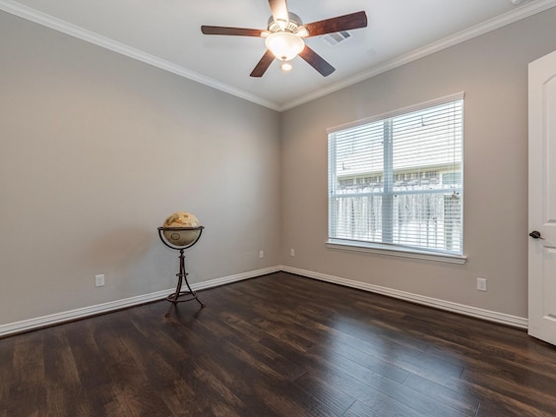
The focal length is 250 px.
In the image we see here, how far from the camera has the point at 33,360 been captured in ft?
6.46

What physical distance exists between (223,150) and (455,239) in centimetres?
325

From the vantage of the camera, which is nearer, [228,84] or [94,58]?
[94,58]

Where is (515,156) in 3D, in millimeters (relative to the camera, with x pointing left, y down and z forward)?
(-2259, -491, 2354)

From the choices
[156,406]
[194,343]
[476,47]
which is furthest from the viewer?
[476,47]

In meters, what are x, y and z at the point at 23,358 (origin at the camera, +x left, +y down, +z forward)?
(1.95, 1.15, 1.99)

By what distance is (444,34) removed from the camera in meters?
2.67

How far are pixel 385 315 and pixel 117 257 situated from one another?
119 inches

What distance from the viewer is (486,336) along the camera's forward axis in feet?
7.10

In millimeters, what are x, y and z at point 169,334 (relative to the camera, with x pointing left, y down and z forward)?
(978, 1148, 2323)

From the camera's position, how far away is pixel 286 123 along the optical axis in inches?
181

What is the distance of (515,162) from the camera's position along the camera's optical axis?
7.72ft

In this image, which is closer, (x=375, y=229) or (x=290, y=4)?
(x=290, y=4)

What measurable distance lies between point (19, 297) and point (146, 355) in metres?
1.47

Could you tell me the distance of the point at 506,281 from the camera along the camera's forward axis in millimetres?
2390

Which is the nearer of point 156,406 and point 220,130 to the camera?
point 156,406

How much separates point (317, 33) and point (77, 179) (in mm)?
2731

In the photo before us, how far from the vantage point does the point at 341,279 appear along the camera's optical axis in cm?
372

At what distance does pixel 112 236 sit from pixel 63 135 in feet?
3.73

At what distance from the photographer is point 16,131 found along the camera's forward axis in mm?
2410

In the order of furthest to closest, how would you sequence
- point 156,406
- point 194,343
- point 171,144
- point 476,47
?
1. point 171,144
2. point 476,47
3. point 194,343
4. point 156,406

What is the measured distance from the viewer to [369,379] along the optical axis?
1.66 metres

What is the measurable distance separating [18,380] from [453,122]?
4.35 meters
